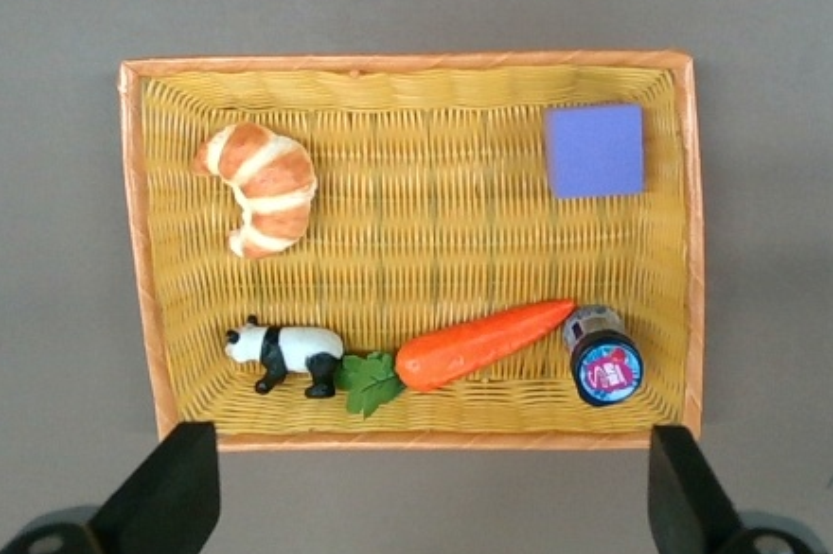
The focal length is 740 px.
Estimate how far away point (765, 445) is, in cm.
59.8
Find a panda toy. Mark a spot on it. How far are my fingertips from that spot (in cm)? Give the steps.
Where the fingertips would meet: at (433, 468), depth ≈ 16.4 cm
Panda toy: at (290, 348), depth ≈ 55.3 cm
Forward = object depth - fingertip depth = 55.3 - 16.4 = 38.9 cm
Right of the fingertips ≈ -13.2 cm
Down from the fingertips ≈ 5.7 cm
Distance = √(forward² + right² + down²) = √(38.9² + (-13.2)² + 5.7²) = 41.5 cm
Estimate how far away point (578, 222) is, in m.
0.569
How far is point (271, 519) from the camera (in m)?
0.607
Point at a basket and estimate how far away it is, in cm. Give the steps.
Pixel: (438, 225)
Edge pixels: (136, 257), (702, 247)
Apparent size = √((702 - 136)² + (257 - 247)²) = 566 px
True size ≈ 39.7 cm
Distance = focal length × true size / apparent size = 740 × 39.7 / 566 = 51.9 cm
